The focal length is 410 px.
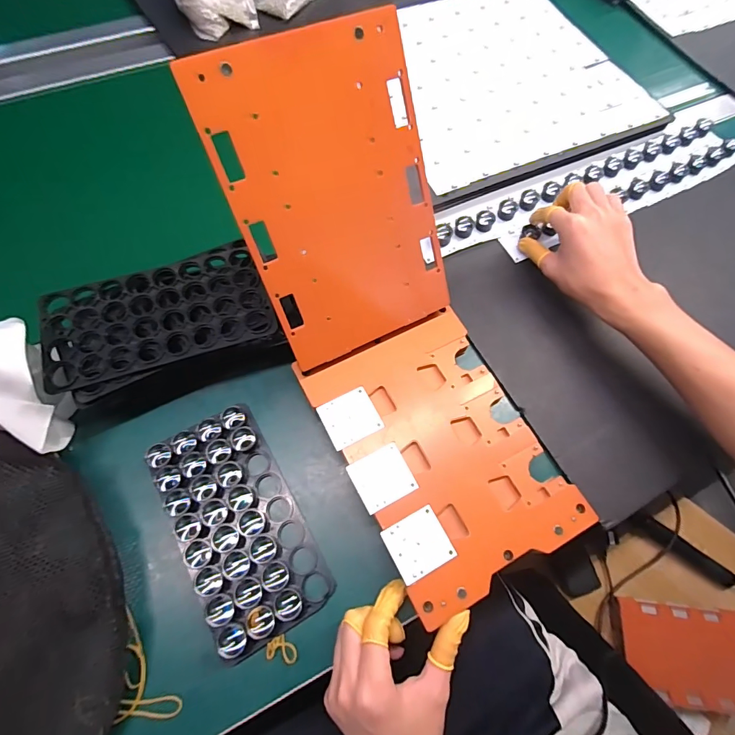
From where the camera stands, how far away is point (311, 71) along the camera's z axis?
11.47 inches

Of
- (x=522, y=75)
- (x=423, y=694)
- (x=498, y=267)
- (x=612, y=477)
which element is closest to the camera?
(x=423, y=694)

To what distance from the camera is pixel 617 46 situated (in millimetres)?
732

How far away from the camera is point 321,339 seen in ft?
1.211

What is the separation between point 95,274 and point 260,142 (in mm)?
818

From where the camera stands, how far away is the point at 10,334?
12.42 inches

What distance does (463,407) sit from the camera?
380 millimetres

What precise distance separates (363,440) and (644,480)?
27.3 centimetres

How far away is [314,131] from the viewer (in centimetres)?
30.7

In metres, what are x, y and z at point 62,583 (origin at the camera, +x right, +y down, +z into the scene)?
(-0.233, 0.165, 0.315)

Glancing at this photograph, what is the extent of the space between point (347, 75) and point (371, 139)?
0.043 meters

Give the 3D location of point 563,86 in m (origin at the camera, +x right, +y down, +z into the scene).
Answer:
(0.279, -0.399, 0.591)

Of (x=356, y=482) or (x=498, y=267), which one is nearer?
(x=356, y=482)

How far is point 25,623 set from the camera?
304mm

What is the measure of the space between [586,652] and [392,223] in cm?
72.0

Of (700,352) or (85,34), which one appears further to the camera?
(85,34)

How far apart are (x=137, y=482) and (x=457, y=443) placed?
292 millimetres

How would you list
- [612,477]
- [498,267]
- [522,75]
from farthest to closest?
[522,75] > [498,267] > [612,477]

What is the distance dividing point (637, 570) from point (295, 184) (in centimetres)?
97.5

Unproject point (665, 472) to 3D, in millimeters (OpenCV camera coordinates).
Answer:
(288, 102, 393)

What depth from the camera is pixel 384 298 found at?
379 mm

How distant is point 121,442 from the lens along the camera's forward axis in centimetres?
39.0

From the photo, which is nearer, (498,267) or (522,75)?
(498,267)
